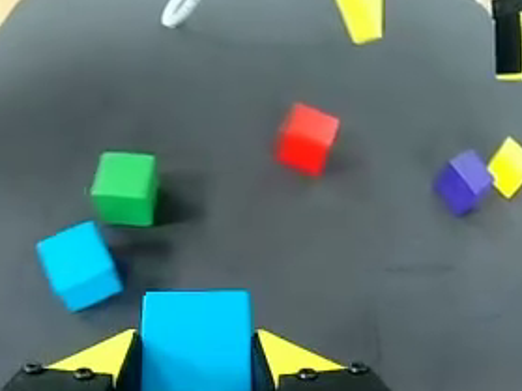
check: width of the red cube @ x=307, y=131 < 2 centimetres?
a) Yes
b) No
b

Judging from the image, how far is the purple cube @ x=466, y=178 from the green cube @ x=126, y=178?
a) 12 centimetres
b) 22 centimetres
b

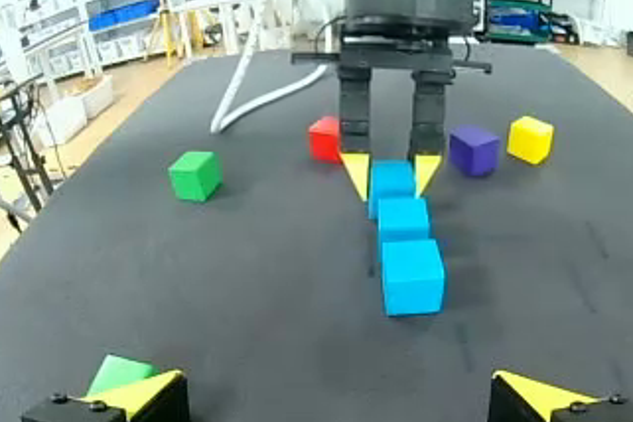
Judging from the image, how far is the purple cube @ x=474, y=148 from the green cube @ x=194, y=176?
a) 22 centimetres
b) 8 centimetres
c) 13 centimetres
a

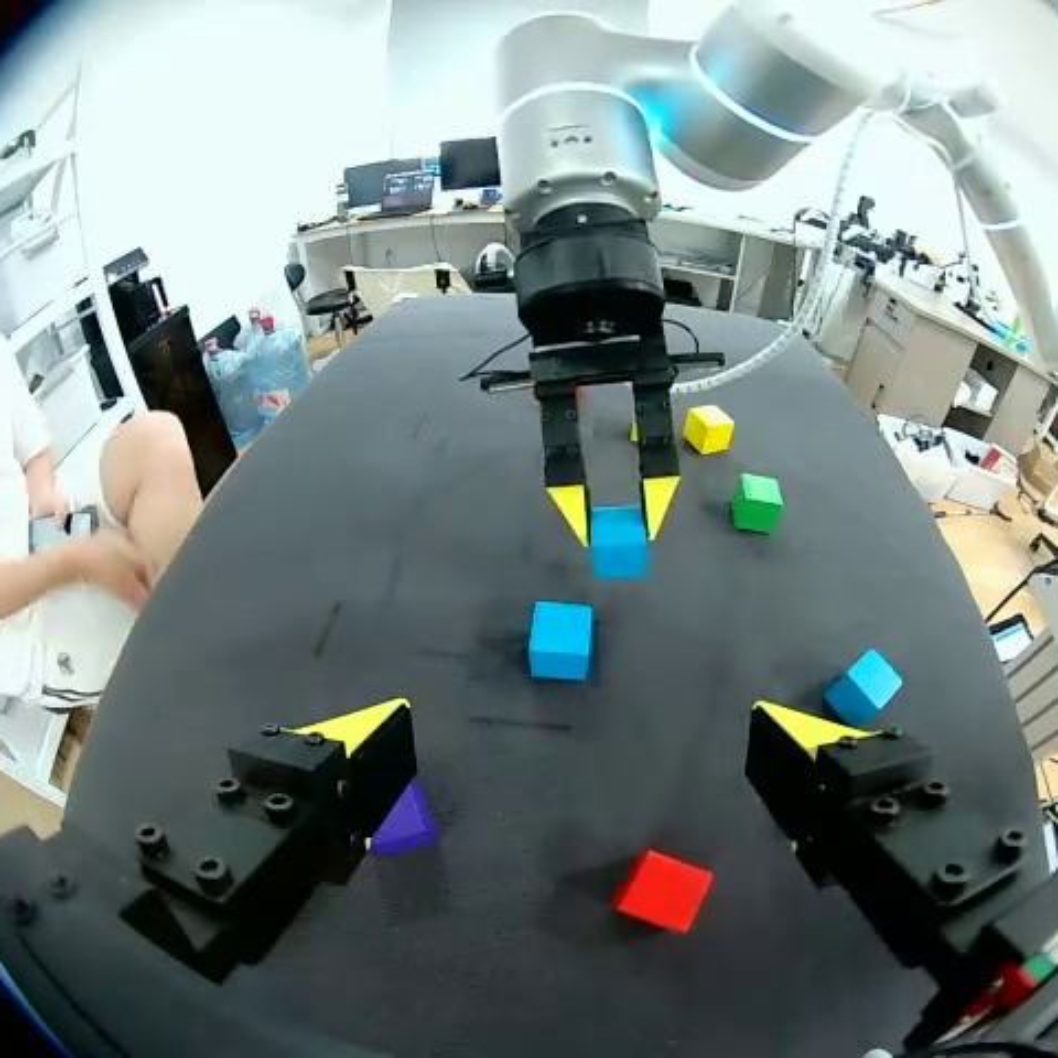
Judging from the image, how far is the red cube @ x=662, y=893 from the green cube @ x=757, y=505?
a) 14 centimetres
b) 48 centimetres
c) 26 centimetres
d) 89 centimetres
c

